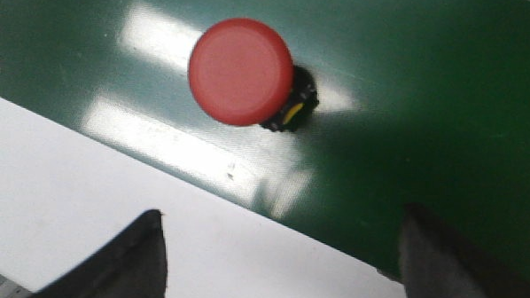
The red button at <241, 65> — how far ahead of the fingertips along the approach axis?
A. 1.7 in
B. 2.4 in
A.
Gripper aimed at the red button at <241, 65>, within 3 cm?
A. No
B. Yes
A.
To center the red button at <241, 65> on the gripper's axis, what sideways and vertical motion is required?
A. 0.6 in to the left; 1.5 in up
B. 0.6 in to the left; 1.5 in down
A.
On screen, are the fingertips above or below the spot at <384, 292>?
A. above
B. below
A.
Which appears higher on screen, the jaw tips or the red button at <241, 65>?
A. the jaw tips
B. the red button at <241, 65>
B.
